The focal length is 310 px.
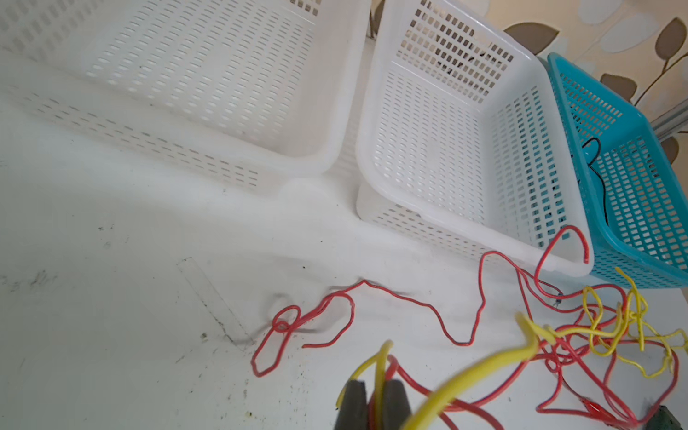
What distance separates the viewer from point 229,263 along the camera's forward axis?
272mm

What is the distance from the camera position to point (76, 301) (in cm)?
22.8

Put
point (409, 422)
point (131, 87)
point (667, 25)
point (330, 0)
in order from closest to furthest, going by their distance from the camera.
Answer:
point (409, 422) → point (131, 87) → point (330, 0) → point (667, 25)

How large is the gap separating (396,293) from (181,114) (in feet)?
0.874

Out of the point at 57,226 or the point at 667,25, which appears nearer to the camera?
the point at 57,226

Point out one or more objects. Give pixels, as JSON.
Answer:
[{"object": "yellow strand", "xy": [467, 377]}]

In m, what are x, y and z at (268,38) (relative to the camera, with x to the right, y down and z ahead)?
(-0.091, -0.204, 0.399)

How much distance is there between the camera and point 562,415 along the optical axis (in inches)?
12.35

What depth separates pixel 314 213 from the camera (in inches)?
12.58

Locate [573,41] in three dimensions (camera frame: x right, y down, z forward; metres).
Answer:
(0.408, -0.287, 0.512)

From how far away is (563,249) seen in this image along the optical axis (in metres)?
0.301

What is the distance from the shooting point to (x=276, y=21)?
1.374 feet

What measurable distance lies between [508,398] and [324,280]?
0.740ft

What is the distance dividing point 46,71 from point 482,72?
1.603ft

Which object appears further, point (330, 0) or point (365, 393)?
point (330, 0)

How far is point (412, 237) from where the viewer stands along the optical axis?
324 mm

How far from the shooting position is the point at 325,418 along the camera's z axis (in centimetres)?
24.2

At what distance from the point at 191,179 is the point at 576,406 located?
1.546 ft
